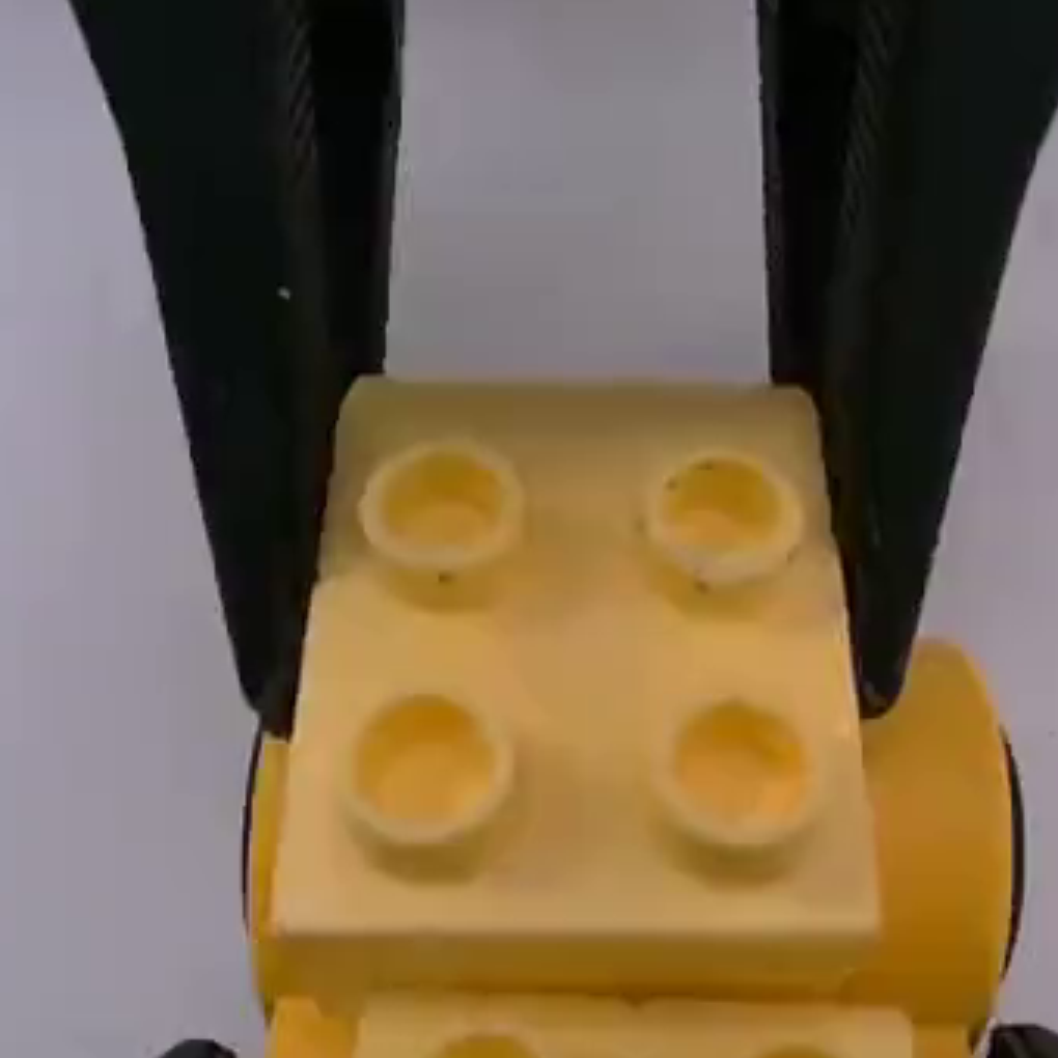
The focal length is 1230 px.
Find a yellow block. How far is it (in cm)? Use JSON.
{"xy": [574, 767], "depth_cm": 6.8}
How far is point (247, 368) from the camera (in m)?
0.07
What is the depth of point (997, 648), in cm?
13.8
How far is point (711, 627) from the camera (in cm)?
7.2
